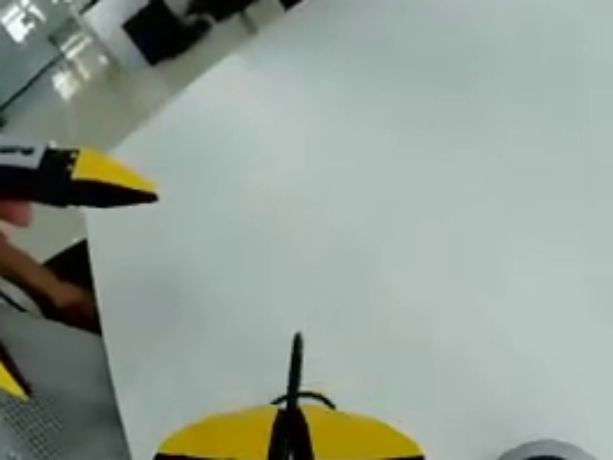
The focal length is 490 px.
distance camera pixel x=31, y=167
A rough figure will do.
0.23 metres.

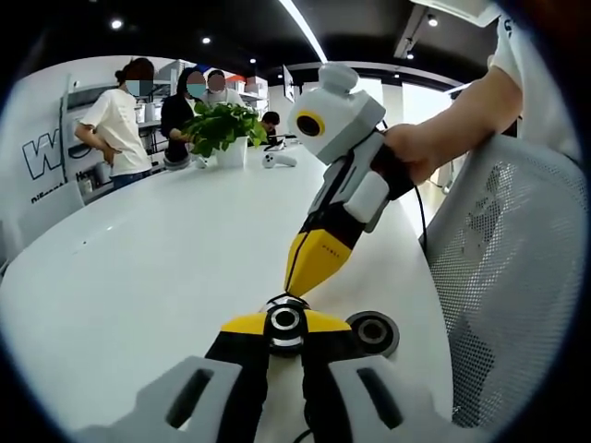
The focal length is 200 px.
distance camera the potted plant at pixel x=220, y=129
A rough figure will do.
0.66 metres.

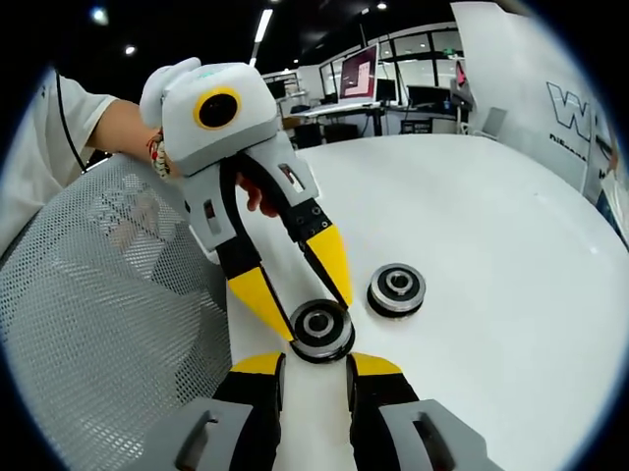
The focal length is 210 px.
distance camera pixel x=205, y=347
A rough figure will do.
0.15 metres.

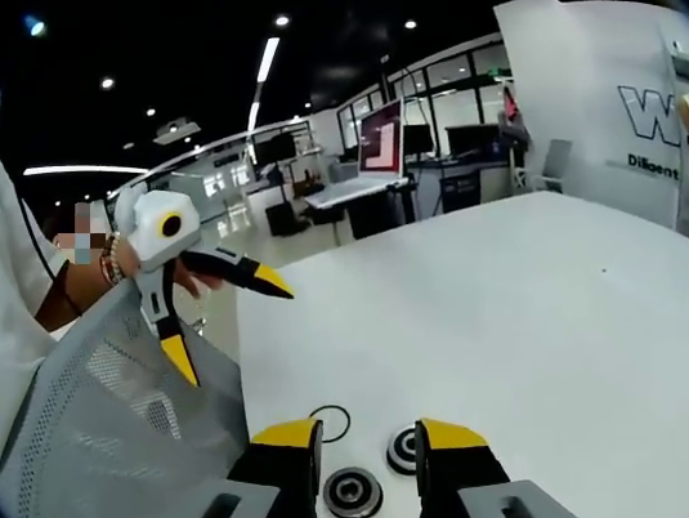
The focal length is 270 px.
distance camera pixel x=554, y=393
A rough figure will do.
0.17 metres.

